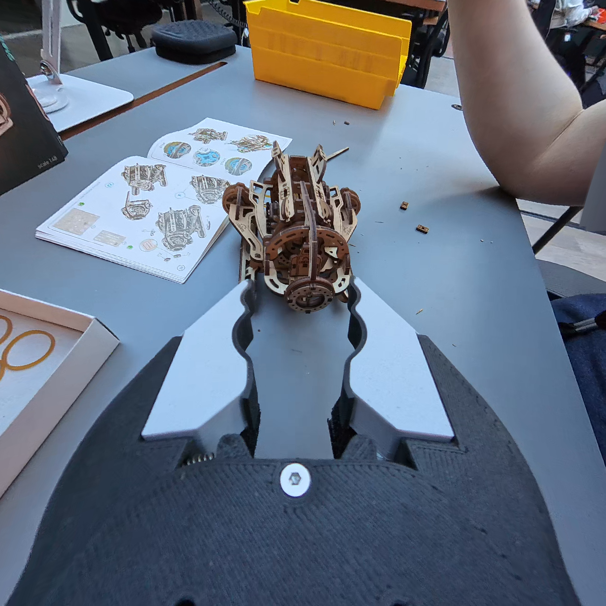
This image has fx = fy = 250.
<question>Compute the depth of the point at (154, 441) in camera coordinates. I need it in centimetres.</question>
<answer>It's 6.1 centimetres away.</answer>
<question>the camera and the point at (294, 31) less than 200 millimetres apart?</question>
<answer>No</answer>
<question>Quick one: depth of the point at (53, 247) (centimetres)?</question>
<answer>Roughly 22.0 centimetres.</answer>
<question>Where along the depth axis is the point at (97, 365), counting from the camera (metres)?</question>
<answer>Its depth is about 0.162 metres.</answer>
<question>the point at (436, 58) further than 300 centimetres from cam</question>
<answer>Yes</answer>
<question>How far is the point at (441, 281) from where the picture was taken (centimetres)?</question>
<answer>I'd estimate 25.0 centimetres.</answer>
